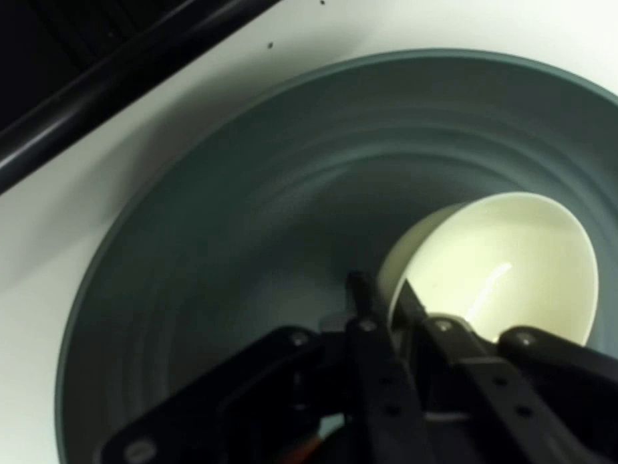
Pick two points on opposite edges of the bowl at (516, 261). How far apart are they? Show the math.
Actual size ≈ 7.1 cm
Opposite edges: (383, 263), (597, 269)
Size in the image = sqrt((597 - 383)^2 + (269 - 263)^2) = 214 px
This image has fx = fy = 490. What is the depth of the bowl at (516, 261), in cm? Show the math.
Distance = focal length * actual size / size in the image = 490 * 7.1 / 214 = 16.3 cm
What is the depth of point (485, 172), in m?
0.180
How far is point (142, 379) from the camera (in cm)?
17.9
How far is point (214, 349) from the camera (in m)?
0.192
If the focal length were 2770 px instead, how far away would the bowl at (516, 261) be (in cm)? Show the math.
Distance = focal length * actual size / size in the image = 2770 * 7.1 / 214 = 91.9 cm
